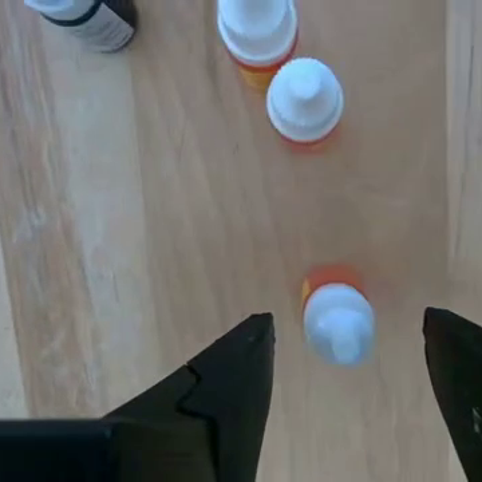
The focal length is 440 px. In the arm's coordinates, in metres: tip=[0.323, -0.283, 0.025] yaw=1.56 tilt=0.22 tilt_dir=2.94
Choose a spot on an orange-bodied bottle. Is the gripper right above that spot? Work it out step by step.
Orange-bodied bottle: pixel (338, 319)
Where the gripper would land: (346, 321)
Error right in the image ~ -0.003 m
Error up in the image ~ 0.004 m
Image right, in the arm's axes = (cos(yaw), sin(yaw)) = (cos(1.56), sin(1.56)) = (0.011, 1.000)
Image up, in the arm's axes = (-sin(yaw), cos(yaw)) = (-1.000, 0.011)
Move = error right * image right + error up * image up = -0.003 * (0.011, 1.000) + 0.004 * (-1.000, 0.011) = (-0.004, -0.003) m
New position = tip + move = (0.323, -0.283) + (-0.004, -0.003) = (0.319, -0.286) m
Distance to move = sqrt((-0.004)**2 + (-0.003)**2) = 0.005 m
Lined up (within 0.02 m)? 0.005 < 0.02, so yes
